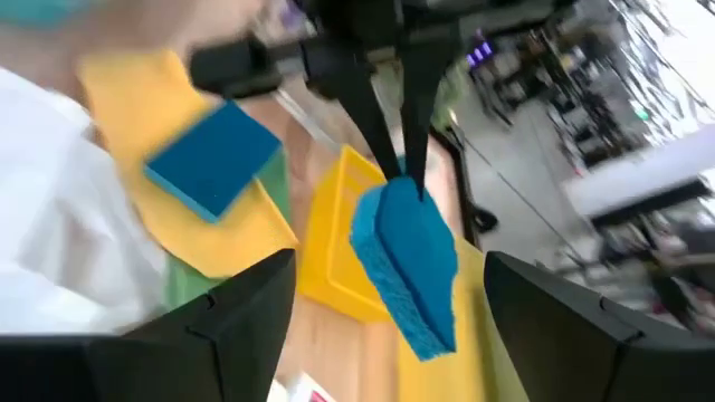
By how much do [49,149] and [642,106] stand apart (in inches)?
215.92

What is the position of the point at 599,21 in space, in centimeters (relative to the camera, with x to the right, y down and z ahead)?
(281.8, -211.1, 421.8)

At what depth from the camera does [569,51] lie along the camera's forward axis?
4.165 meters

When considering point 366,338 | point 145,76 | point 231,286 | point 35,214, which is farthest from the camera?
point 366,338

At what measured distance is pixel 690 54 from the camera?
385.9 centimetres

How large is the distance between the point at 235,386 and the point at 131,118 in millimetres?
261

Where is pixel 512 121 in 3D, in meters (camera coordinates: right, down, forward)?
(2.134, -1.127, 5.021)

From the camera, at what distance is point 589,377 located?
0.065 meters

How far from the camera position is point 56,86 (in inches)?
9.54

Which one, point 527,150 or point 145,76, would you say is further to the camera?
point 527,150

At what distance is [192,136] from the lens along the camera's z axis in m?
0.280

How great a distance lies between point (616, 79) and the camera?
4.408 m

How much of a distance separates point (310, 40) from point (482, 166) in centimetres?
366.8

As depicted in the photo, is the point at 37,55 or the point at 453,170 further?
the point at 453,170

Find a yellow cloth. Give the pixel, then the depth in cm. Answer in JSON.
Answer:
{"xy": [124, 102], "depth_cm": 26.7}

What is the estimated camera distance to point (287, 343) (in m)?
0.289

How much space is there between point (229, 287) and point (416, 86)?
5.13 inches

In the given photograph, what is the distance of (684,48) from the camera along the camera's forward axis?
153.09 inches
